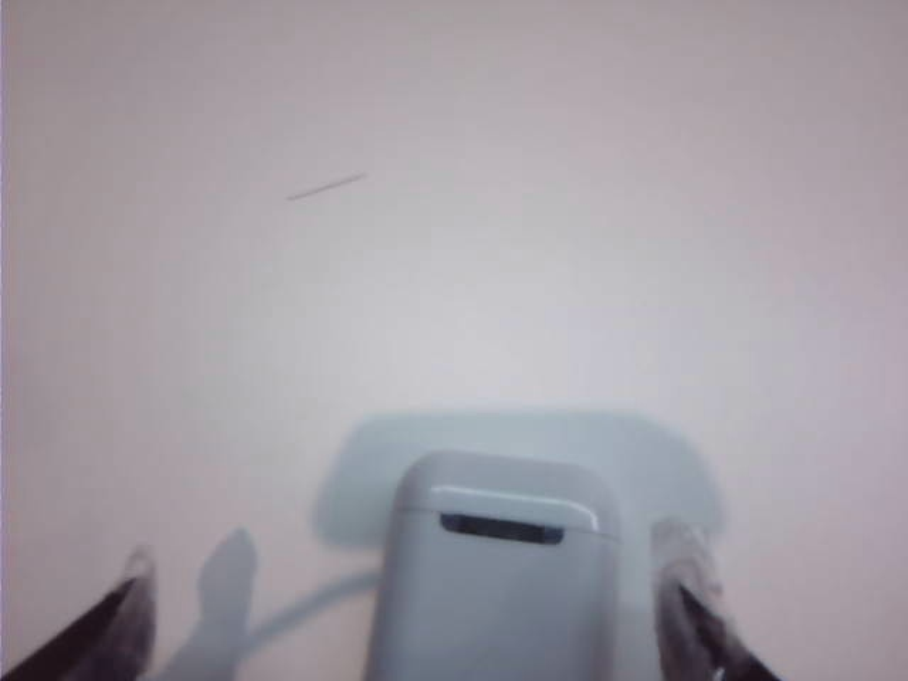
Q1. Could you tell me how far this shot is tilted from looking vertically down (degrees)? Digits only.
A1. 26

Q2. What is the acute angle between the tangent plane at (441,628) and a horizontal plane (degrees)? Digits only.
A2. 5

